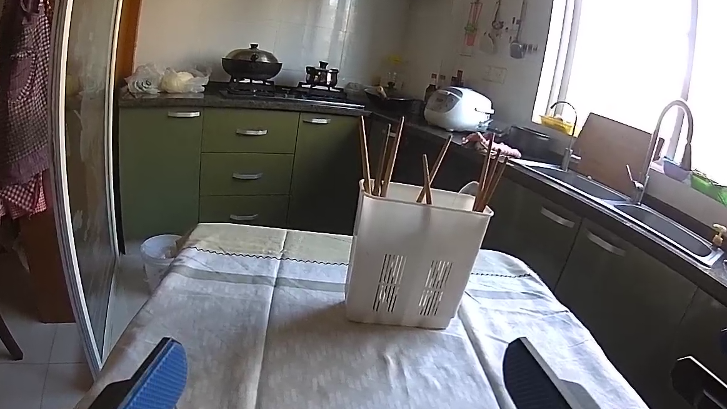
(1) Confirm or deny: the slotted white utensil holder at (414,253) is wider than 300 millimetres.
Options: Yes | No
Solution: No
